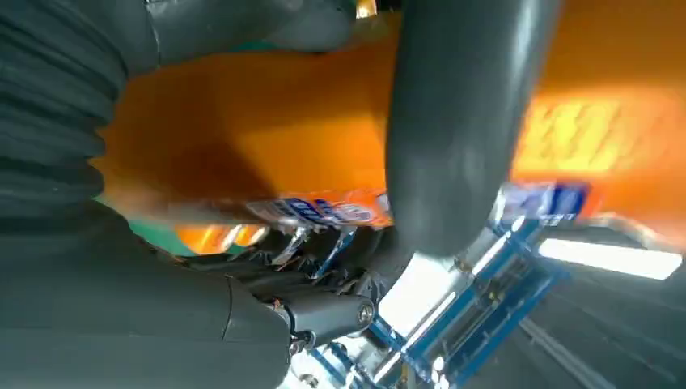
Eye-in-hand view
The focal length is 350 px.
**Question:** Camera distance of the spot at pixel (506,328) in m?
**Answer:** 2.55 metres.

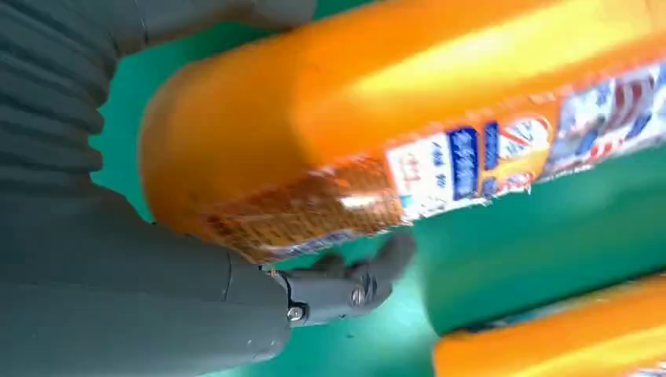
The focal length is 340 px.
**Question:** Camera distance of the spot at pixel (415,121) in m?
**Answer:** 0.11 metres.

